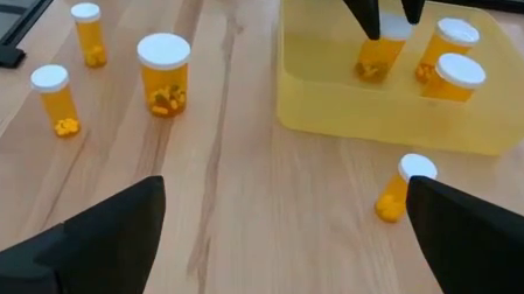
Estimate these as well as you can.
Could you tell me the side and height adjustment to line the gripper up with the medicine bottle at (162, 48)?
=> left 8.5 cm, then up 0.4 cm
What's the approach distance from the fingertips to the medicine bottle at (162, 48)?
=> 22.9 cm
